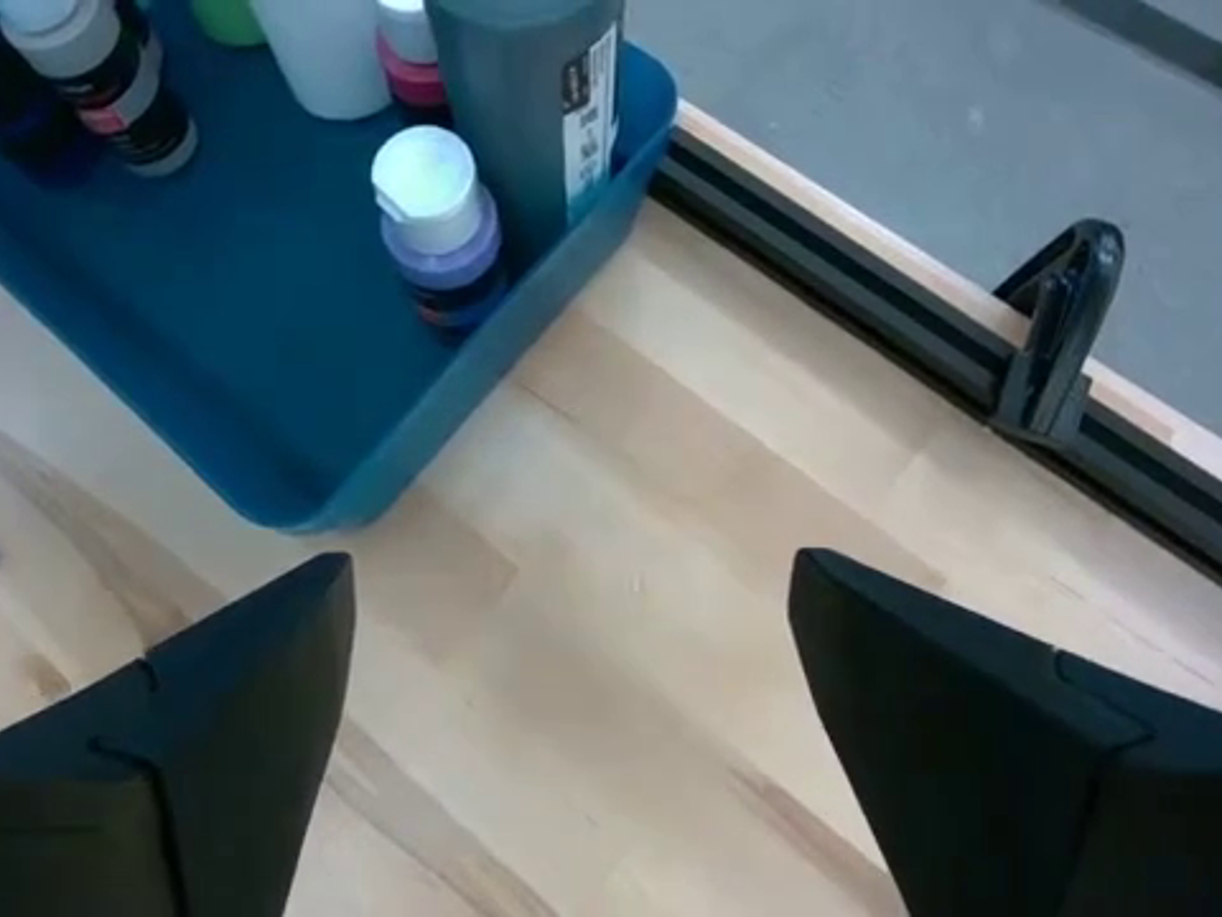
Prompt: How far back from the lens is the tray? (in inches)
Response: 12.7 inches.

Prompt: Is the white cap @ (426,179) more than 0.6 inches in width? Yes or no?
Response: Yes.

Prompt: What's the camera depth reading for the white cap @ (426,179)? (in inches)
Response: 8.4 inches.

